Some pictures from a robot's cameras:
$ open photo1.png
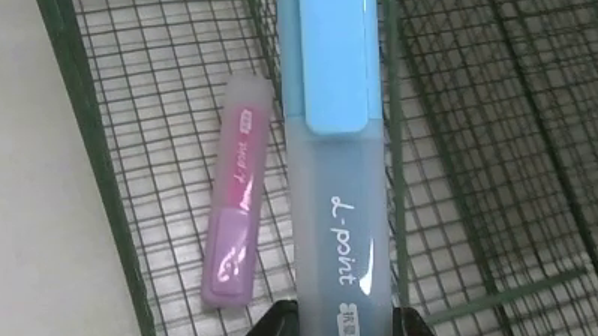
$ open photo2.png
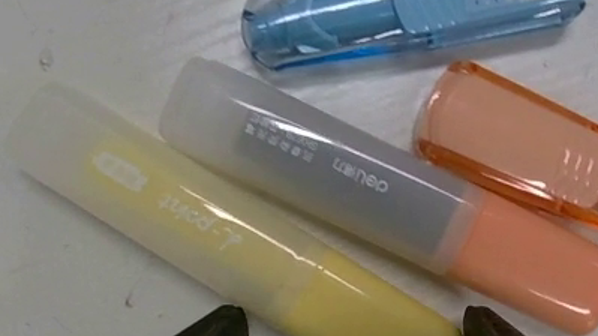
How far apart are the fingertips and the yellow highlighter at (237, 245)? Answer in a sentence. The separation between the fingertips and the yellow highlighter at (237, 245) measures 3.4 cm.
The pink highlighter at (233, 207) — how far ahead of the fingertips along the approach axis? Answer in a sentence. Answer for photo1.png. Projected onto the approach axis, the distance from the fingertips to the pink highlighter at (233, 207) comes to 10.9 cm.
